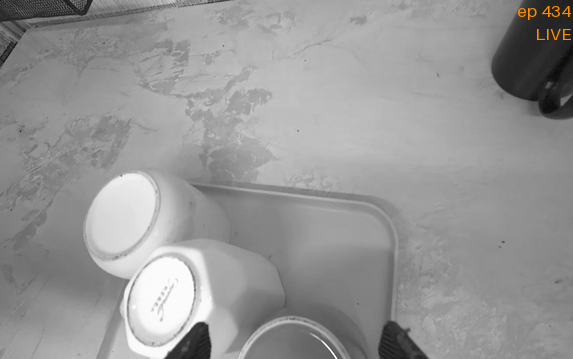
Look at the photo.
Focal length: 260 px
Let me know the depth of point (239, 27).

41.2 cm

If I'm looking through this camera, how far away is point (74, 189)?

37.1 cm

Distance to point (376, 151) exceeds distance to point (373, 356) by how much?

7.2 cm

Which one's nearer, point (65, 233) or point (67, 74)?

point (65, 233)

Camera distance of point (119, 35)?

49.8 cm

